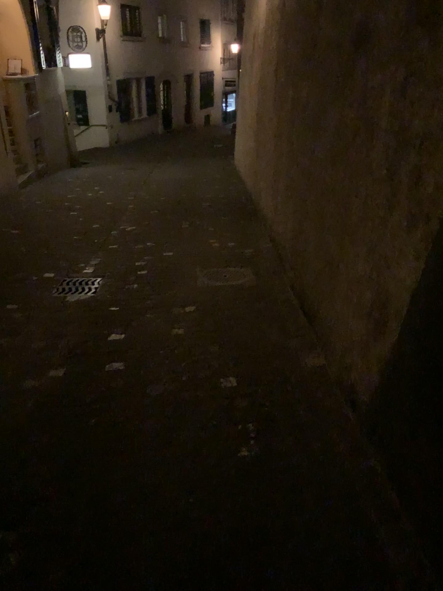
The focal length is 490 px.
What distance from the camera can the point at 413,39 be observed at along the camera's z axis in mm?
1675

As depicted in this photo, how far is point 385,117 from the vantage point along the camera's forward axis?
6.31 feet

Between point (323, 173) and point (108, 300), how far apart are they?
197 cm

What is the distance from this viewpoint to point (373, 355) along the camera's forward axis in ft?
6.38

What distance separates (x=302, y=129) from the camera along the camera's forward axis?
3646 millimetres

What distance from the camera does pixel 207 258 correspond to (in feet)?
16.3

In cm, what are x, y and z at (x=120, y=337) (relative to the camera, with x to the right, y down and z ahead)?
(-67, 32, 324)

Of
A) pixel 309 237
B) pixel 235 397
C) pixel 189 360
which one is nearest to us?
pixel 235 397

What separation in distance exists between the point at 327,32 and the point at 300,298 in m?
1.77

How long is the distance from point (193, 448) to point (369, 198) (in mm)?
1312

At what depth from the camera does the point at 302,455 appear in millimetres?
2039

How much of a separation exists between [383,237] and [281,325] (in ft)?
5.01

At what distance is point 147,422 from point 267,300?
1788mm

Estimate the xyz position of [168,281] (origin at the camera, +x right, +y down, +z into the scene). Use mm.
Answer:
(-463, -66, 4336)

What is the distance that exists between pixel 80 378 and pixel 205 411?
797 mm

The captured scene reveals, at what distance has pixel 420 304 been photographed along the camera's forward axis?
1.58 metres

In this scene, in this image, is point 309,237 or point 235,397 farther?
point 309,237

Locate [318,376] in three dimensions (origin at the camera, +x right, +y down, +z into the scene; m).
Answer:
(0.53, 0.47, 2.64)

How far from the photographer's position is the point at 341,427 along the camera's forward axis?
2.18 m

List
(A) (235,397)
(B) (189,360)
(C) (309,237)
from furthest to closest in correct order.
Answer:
(C) (309,237)
(B) (189,360)
(A) (235,397)

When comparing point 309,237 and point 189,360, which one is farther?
point 309,237

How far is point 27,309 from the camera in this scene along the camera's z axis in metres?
3.79
